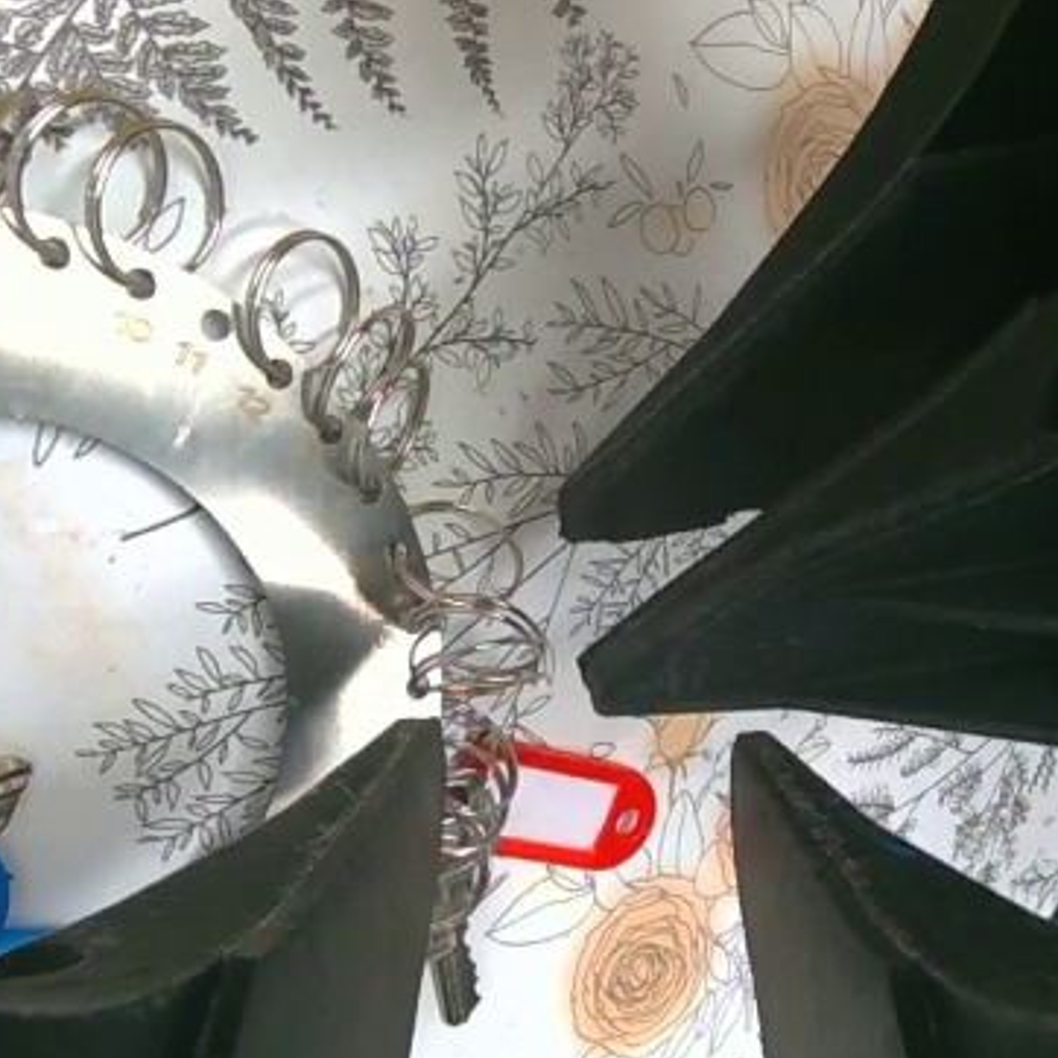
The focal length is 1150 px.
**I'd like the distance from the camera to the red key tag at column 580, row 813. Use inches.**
9.0 inches

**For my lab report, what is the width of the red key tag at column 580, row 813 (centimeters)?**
2.2 centimeters

